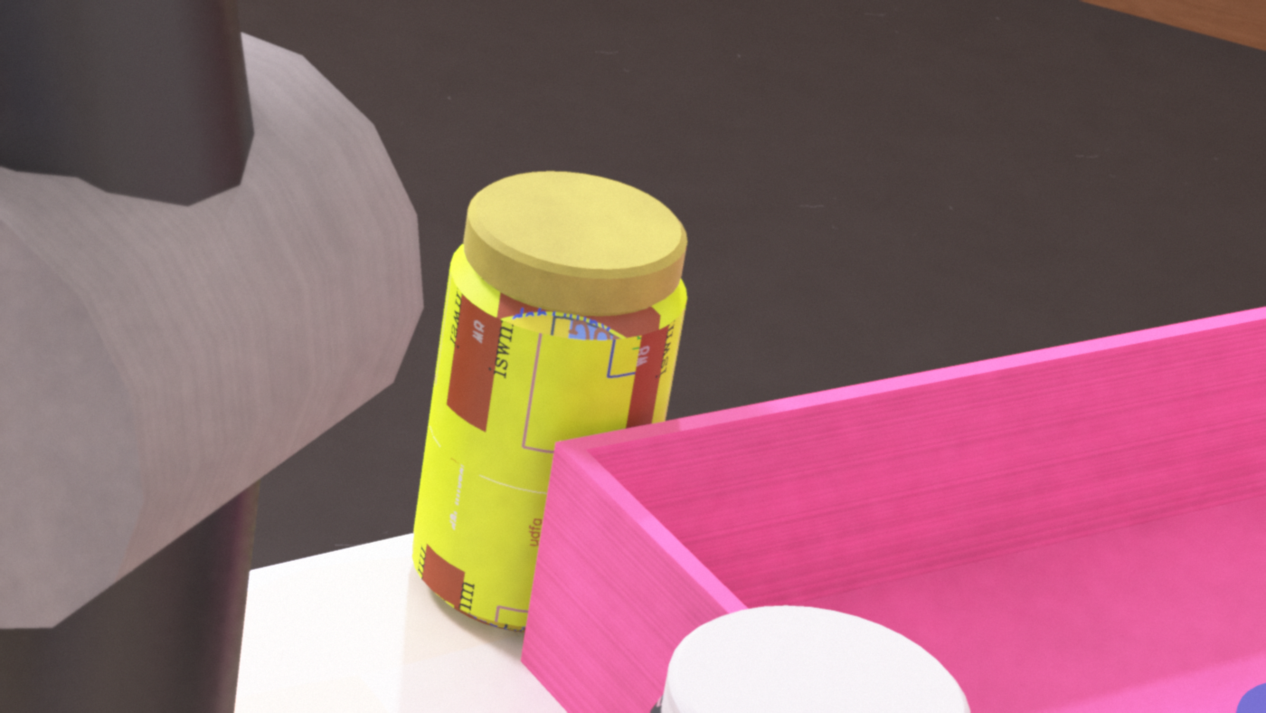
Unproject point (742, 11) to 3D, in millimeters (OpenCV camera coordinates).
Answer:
(112, -352, 3372)

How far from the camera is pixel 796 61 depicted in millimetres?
3282

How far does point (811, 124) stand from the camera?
3.16 m

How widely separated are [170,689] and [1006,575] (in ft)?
1.24

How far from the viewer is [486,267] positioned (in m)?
0.93

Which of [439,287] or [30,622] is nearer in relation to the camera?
[30,622]

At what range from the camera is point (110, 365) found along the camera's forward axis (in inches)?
25.51

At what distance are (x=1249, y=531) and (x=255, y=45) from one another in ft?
1.54

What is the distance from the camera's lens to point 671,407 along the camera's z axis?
2643mm

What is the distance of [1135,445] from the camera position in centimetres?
105.6

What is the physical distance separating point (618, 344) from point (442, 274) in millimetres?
1863

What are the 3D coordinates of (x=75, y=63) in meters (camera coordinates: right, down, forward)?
(-0.111, -0.058, 0.658)

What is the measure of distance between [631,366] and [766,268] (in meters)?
1.95

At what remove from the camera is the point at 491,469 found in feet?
3.10

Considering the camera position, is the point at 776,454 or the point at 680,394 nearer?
the point at 776,454

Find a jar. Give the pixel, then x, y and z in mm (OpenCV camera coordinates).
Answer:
(539, 369), at (-26, 4, 926)

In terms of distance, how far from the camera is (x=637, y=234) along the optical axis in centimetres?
93.7

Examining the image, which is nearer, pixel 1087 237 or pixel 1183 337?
pixel 1183 337
